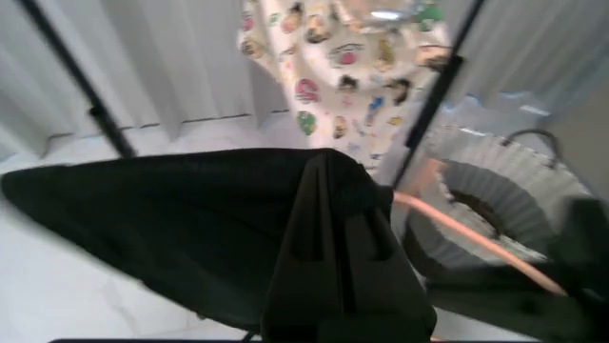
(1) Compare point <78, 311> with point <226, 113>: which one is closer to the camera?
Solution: point <78, 311>
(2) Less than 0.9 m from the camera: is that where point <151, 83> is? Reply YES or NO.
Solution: NO
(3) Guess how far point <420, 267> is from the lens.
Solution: 1.11 m
